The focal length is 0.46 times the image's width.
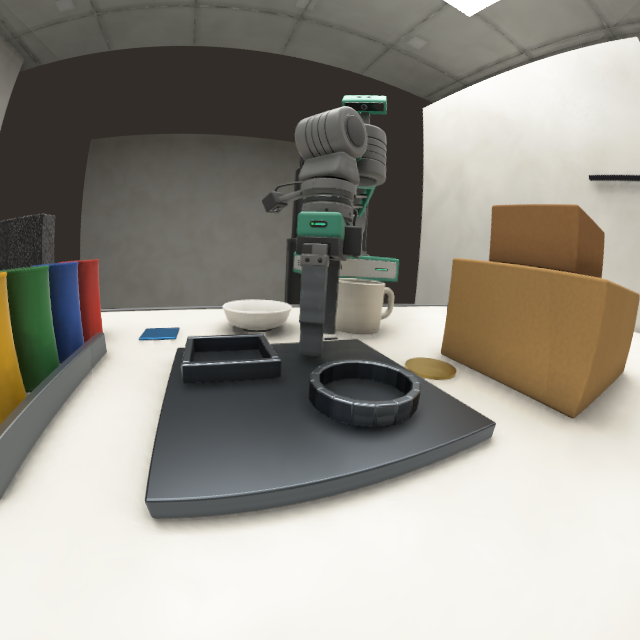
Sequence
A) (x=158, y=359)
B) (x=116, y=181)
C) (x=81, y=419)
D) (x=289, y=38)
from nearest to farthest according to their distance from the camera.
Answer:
(x=81, y=419) < (x=158, y=359) < (x=289, y=38) < (x=116, y=181)

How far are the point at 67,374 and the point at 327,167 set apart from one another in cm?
35.2

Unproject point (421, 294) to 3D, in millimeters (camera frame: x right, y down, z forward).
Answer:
(745, -187, 2059)

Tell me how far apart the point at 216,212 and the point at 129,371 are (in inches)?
187.53

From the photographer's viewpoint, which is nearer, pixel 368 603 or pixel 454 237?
pixel 368 603

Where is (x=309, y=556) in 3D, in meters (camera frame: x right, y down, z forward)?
(-0.005, 0.107, 0.103)

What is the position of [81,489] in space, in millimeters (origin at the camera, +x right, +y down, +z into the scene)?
(-138, 98, 109)

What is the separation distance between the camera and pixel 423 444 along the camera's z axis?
170mm

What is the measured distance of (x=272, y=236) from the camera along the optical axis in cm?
484.6

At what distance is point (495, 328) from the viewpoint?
30.6 cm

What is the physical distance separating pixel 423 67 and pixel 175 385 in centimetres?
327.7

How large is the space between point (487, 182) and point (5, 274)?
75.93 inches

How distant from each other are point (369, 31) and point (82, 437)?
2.93 metres

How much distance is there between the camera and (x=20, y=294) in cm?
16.8

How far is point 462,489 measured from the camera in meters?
0.14

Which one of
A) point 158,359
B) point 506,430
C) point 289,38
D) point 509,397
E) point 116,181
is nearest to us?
point 506,430

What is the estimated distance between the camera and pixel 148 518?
0.352 ft

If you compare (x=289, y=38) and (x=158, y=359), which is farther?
(x=289, y=38)

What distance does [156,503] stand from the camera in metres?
0.11

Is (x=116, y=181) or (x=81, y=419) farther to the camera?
(x=116, y=181)

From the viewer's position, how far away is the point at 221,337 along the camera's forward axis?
31.6 cm

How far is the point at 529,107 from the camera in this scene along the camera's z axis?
39.18 inches

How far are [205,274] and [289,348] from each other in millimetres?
4695
